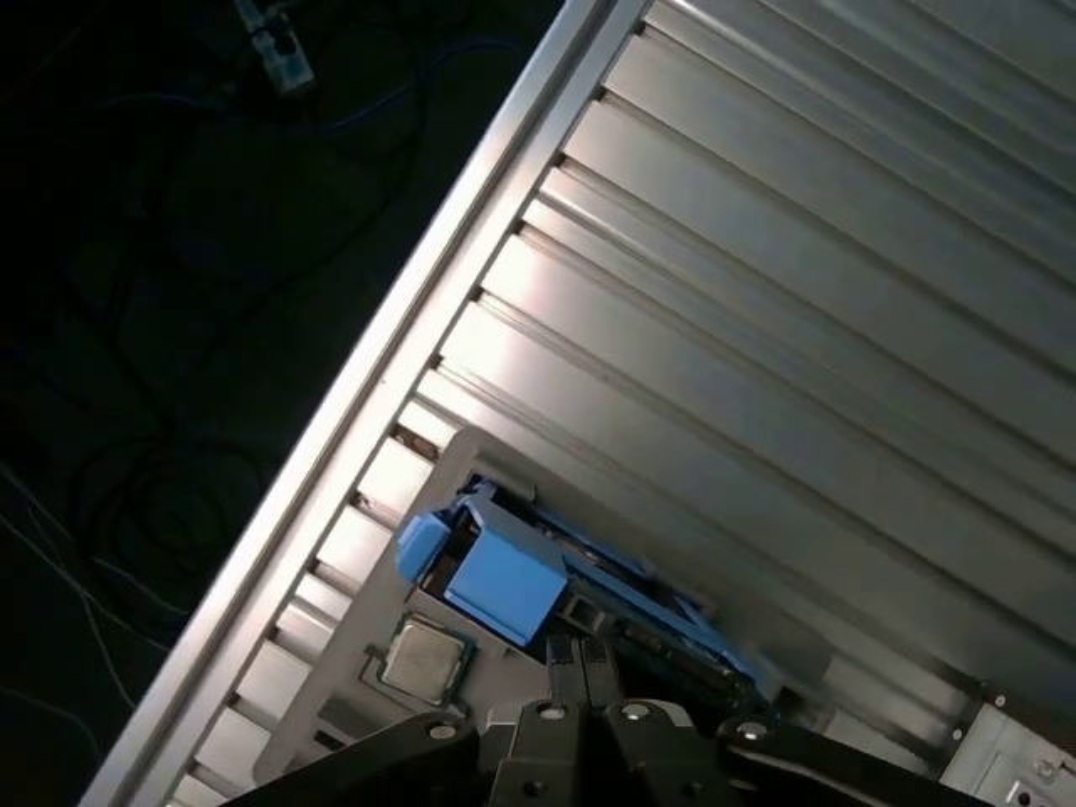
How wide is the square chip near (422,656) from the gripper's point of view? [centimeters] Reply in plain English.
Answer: The square chip near (422,656) has a width of 3.5 cm.
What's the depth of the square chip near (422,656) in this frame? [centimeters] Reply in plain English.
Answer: Looking through the camera, the square chip near (422,656) is about 31.3 cm away.
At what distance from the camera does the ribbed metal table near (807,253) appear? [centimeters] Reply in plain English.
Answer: The ribbed metal table near (807,253) sits 33.5 cm from the camera.
